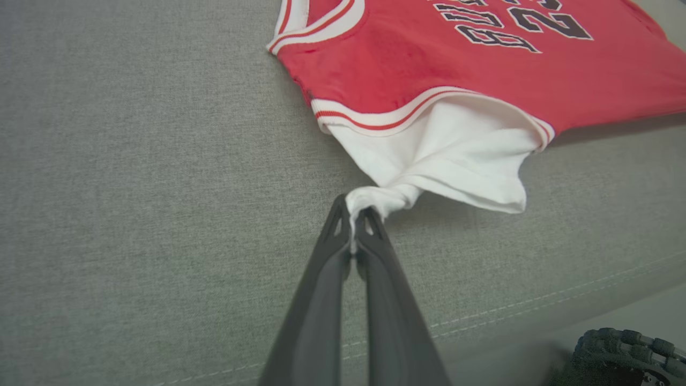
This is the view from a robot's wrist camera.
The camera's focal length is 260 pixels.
**Question:** By what amount is the spot at [223, 266] deeper than the spot at [326, 312]? Roughly is fine.
**Answer:** About 7cm.

**Question:** How far away from the viewer does the spot at [355, 356] sit? Roughly is fine.
**Answer:** 13cm or so.

**Question:** The spot at [121, 244] is how far from the camera? Roughly is fine.
**Answer:** Maybe 13cm.

**Question:** Estimate the extra distance from the camera to the spot at [456, 53] compared with the spot at [393, 168]. Roughly is fine.
**Answer:** Close to 6cm.

**Question:** Report the depth value at the spot at [427, 102]. Roughly is fine.
**Answer:** Roughly 16cm from the viewpoint.

